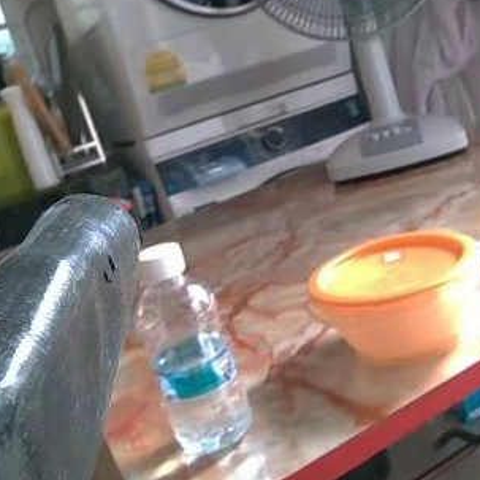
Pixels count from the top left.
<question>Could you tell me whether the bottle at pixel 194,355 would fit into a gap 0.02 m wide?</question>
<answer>No.</answer>
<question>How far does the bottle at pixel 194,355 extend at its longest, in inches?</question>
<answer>5.7 in.</answer>
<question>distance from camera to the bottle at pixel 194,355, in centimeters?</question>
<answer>41.4 cm.</answer>
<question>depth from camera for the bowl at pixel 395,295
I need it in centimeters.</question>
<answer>42.8 cm.</answer>
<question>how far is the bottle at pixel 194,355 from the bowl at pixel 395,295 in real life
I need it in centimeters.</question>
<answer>13.9 cm.</answer>
